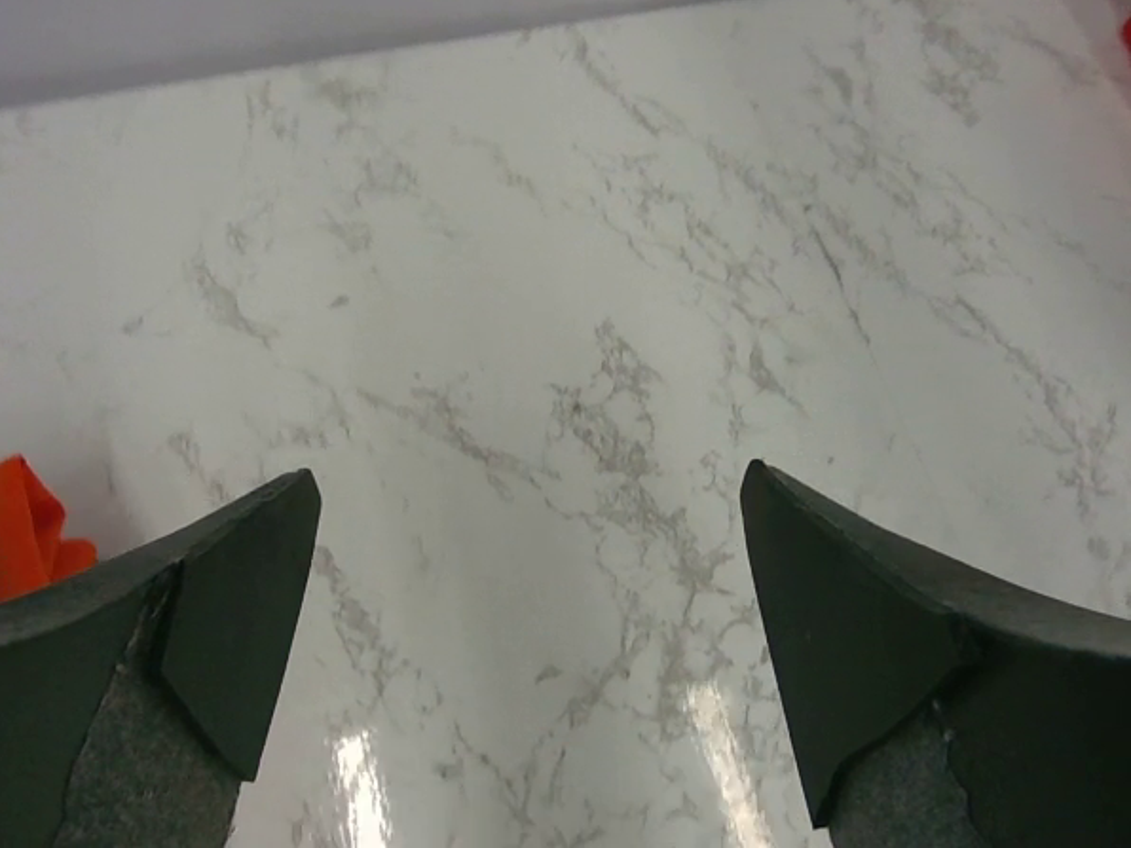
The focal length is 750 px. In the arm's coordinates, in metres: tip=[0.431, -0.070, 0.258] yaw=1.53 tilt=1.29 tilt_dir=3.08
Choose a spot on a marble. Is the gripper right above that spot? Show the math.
Marble: pixel (517, 283)
Spot straight below the gripper: (496, 623)
Error right in the image ≈ 0.009 m
Error up in the image ≈ 0.190 m
Image right, in the arm's axes = (cos(yaw), sin(yaw)) = (cos(1.53), sin(1.53)) = (0.041, 0.999)
Image up, in the arm's axes = (-sin(yaw), cos(yaw)) = (-0.999, 0.041)
Move = error right × image right + error up × image up = 0.009 × (0.041, 0.999) + 0.190 × (-0.999, 0.041) = (-0.189, 0.017) m
Target = tip + move = (0.431, -0.070) + (-0.189, 0.017) = (0.242, -0.053) m
Distance to move = √((-0.189)² + 0.017²) = 0.190 m
Lined up (within 0.02 m)? 0.190 ≥ 0.02, so no
